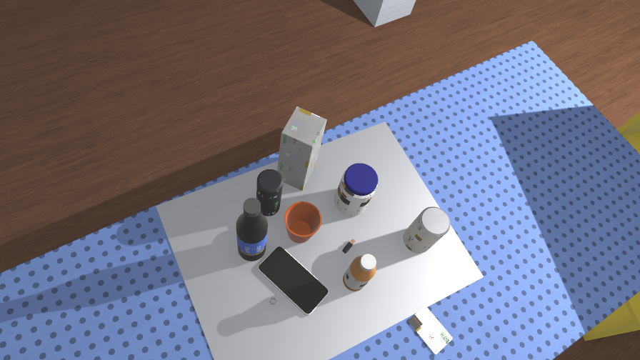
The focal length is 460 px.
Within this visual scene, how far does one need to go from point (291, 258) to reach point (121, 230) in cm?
36.6

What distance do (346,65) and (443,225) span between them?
1370 millimetres

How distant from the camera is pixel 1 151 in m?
1.729

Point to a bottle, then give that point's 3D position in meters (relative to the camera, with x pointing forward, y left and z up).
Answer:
(251, 231), at (0.834, 0.125, -0.093)

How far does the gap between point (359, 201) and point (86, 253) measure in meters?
0.575

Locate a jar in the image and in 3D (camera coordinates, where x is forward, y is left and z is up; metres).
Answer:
(356, 189), at (0.943, -0.075, -0.020)

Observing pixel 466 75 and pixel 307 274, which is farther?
pixel 466 75

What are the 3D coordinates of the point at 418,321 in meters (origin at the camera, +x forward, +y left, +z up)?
(0.965, -0.209, -0.298)

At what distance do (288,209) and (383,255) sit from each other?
0.794 ft

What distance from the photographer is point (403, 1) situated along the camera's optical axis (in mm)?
2222

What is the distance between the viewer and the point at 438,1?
2430 millimetres

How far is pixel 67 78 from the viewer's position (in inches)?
75.22

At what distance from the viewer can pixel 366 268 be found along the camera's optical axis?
0.859m

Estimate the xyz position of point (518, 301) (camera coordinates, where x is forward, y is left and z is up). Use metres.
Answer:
(1.018, -0.444, -0.270)

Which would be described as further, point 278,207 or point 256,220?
point 278,207

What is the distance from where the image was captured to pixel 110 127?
72.25 inches

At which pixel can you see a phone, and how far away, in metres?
(293, 280), 0.960 metres

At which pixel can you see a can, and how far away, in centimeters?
(269, 191), 90.9 centimeters

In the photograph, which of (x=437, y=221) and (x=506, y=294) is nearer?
(x=437, y=221)

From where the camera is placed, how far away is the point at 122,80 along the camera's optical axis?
76.47 inches

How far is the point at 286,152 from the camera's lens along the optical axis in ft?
3.103
